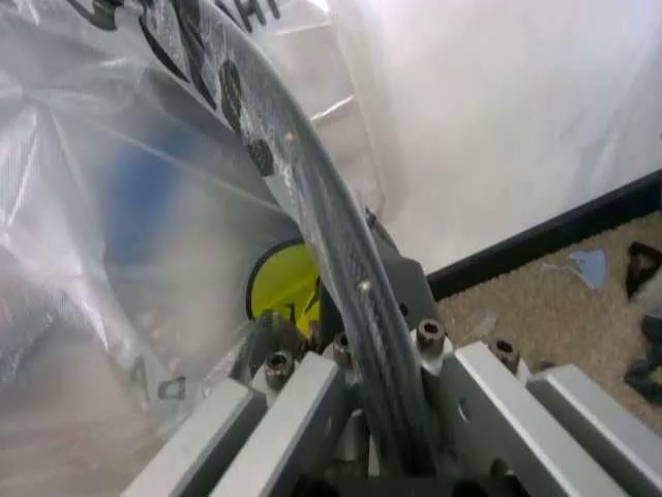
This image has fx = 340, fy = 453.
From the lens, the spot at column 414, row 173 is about 45.2 centimeters away.
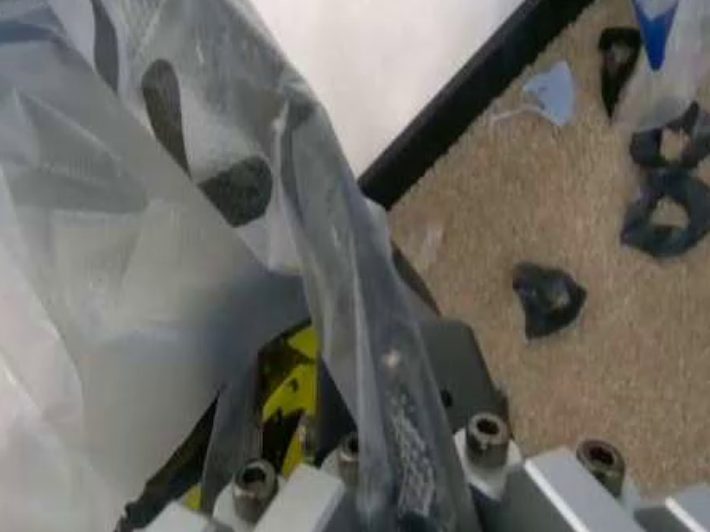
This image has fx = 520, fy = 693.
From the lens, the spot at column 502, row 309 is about 44.2 centimeters away.
